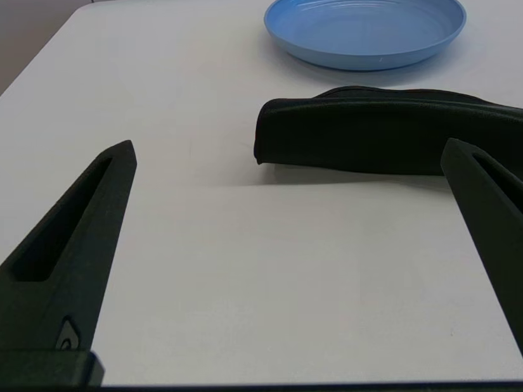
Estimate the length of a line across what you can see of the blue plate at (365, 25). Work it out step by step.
Actual size ≈ 19.5 cm
Opposite edges: (265, 25), (464, 25)
Size in pixels = 464 - 265 = 199 px
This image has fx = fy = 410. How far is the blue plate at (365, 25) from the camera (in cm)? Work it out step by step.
Depth = focal length × actual size / size in pixels = 410 × 19.5 / 199 = 40.2 cm
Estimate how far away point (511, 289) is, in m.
0.087
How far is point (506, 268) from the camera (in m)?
0.089
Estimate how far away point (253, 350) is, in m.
0.197
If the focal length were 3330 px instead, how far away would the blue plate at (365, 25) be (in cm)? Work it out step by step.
Depth = focal length × actual size / size in pixels = 3330 × 19.5 / 199 = 326.3 cm
